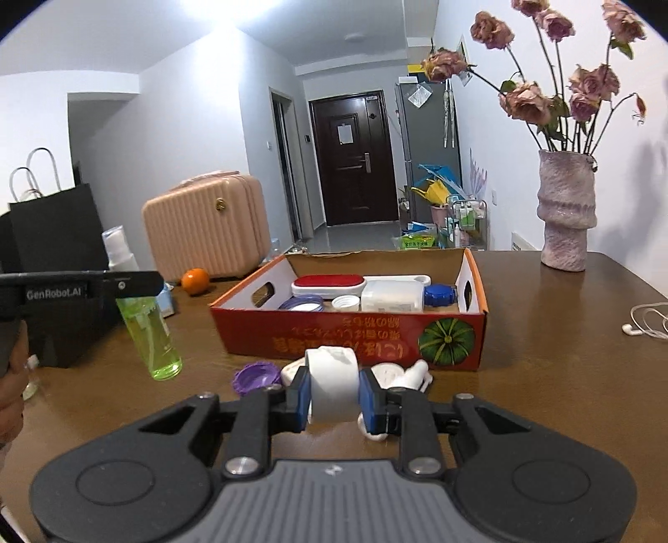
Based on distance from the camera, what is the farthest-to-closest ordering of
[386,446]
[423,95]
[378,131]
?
[378,131]
[423,95]
[386,446]

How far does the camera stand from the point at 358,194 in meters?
4.61

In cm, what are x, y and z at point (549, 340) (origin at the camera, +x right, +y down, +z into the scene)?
(26.4, 4.8, 31.4)

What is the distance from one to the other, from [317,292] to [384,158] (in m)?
4.43

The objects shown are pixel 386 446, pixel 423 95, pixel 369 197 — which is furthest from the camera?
pixel 369 197

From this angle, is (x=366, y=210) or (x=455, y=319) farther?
(x=366, y=210)

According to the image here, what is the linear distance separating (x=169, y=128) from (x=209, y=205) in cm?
290.6

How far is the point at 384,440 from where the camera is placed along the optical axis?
238 mm

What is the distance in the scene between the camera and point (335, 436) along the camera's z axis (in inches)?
9.85

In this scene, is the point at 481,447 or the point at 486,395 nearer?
the point at 481,447

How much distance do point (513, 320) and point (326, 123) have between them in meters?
4.76

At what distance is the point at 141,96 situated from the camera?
7.916 ft

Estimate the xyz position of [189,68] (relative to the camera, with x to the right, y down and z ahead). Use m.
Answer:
(-1.480, -2.359, 2.230)

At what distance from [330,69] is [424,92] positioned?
87.75 inches

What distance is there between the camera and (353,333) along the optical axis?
1.043 feet

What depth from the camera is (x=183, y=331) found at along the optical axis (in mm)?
476

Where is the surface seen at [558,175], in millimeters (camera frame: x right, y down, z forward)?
(407, -229, 423)

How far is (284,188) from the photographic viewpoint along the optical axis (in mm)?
3458

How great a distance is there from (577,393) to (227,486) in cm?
32.1

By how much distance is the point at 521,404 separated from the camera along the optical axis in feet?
0.79

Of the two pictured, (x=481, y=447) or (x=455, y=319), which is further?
(x=455, y=319)

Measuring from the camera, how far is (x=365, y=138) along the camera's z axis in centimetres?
422.1

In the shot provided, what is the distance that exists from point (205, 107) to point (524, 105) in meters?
3.05
